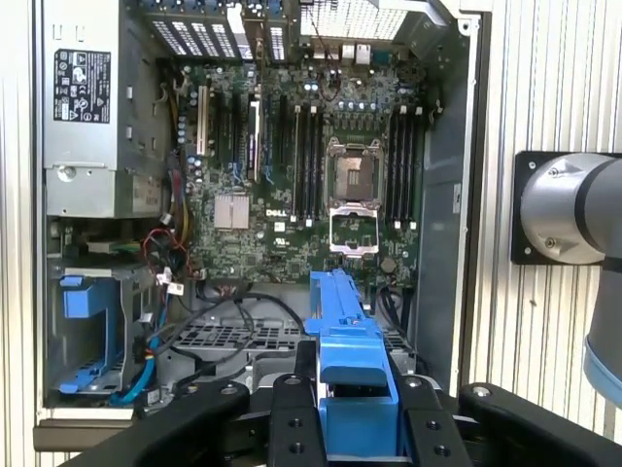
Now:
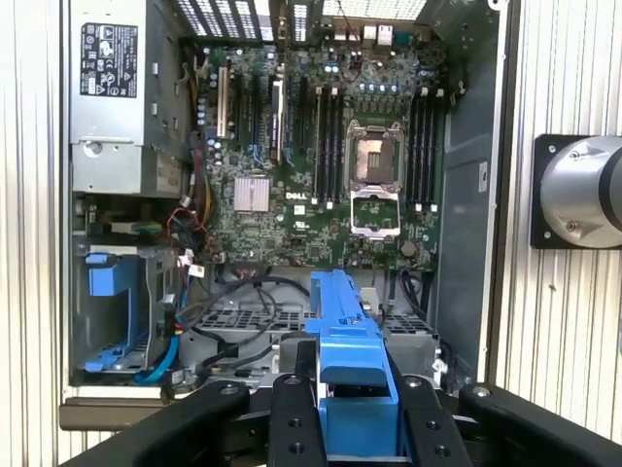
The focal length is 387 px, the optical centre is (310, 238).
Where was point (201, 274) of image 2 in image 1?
[180, 292]
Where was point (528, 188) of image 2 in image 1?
[508, 203]
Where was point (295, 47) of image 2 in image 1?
[275, 65]
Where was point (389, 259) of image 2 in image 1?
[369, 275]
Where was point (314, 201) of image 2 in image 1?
[293, 219]
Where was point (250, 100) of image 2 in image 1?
[230, 118]
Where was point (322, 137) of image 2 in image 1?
[301, 155]
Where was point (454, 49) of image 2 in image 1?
[432, 67]
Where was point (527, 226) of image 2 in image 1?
[507, 241]
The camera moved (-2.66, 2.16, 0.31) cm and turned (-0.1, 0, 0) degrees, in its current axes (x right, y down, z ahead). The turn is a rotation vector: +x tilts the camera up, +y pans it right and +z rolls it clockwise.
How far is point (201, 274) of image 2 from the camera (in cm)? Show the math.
Match in image 1: (180, 292)
Lens distortion: small
Corrected for the turn = (180, 292) rotated by (0.1, 0, 0) degrees = (180, 291)
Disparity in x = 180 - 201 = -21 px
Pixels from centre = 180 - 310 = -130 px
Depth = (focal length * move right - pixels from centre * move ahead) / disparity = (387 * (-2.66) - (-130) * 0.31) / (-21) = (-1029.42 - (-40.3)) / (-21) = -989.12 / (-21) = 47.1 cm
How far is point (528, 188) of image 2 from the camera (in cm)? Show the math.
Match in image 1: (508, 203)
Lens distortion: small
Corrected for the turn = (508, 203) rotated by (0.1, 0, 0) degrees = (508, 202)
Disparity in x = 508 - 528 = -20 px
Pixels from centre = 508 - 310 = 198 px
Depth = (focal length * move right - pixels from centre * move ahead) / disparity = (387 * (-2.66) - 198 * 0.31) / (-20) = (-1029.42 - 61.38) / (-20) = -1090.8 / (-20) = 54.5 cm
